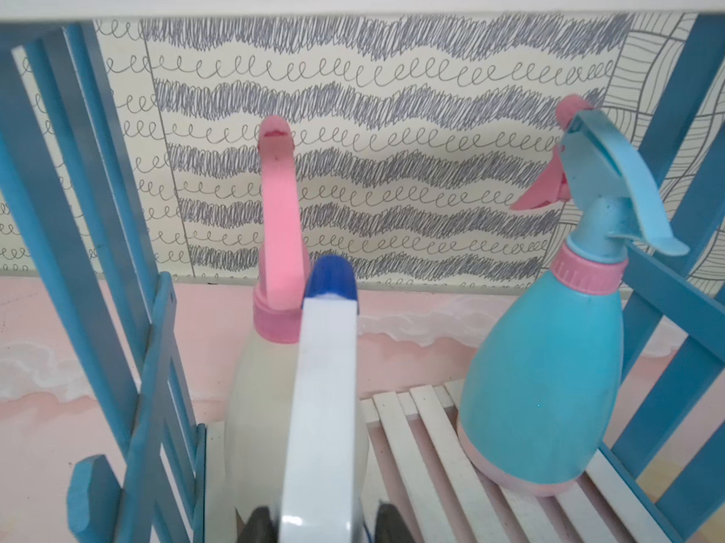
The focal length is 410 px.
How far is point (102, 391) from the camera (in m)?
0.133
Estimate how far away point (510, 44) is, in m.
0.350
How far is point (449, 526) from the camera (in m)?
0.250
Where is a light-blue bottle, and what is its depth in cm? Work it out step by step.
Position in the image: (546, 367)
Edge pixels: (488, 475), (635, 150)
Size in the image = sqrt((635 - 488)^2 + (475 - 150)^2) = 357 px
True size ≈ 19.2 cm
Distance = focal length * true size / size in the image = 410 * 19.2 / 357 = 22.1 cm
